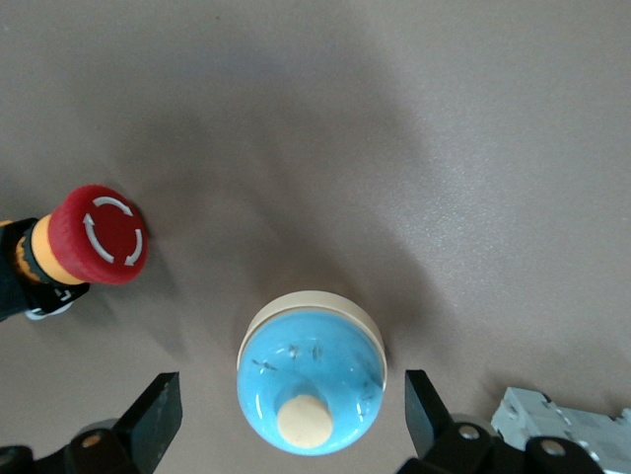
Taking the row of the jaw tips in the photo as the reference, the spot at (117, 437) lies below it.
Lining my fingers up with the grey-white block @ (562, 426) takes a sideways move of 11 centimeters to the right.
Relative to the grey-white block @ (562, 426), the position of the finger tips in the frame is higher.
